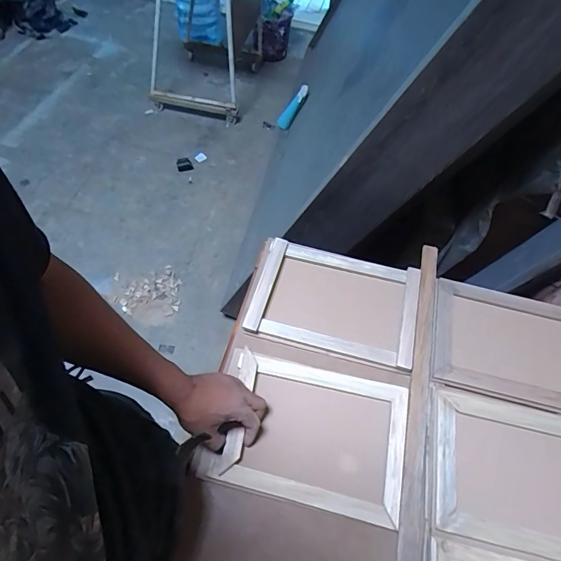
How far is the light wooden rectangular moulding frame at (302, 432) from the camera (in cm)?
61.9
